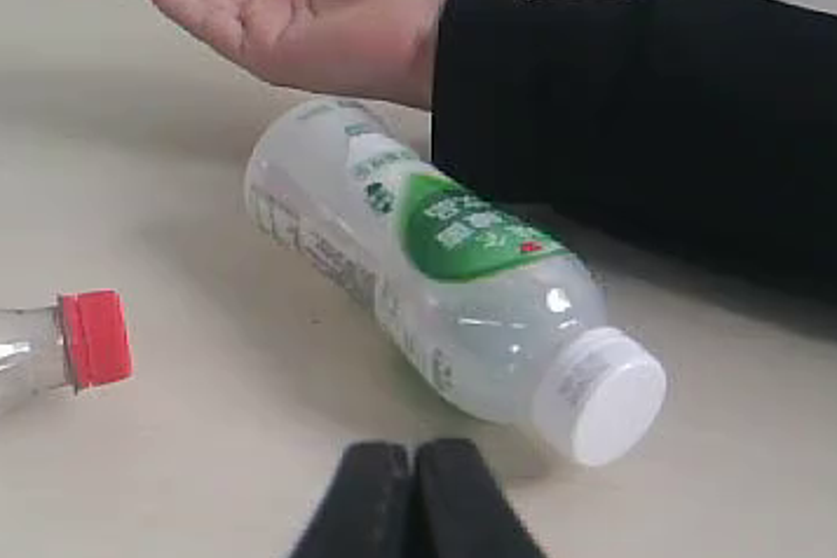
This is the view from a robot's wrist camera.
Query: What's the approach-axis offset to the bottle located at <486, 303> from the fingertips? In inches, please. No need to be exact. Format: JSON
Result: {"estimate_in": 9}
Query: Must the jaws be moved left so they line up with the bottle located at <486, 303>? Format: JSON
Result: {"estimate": false}
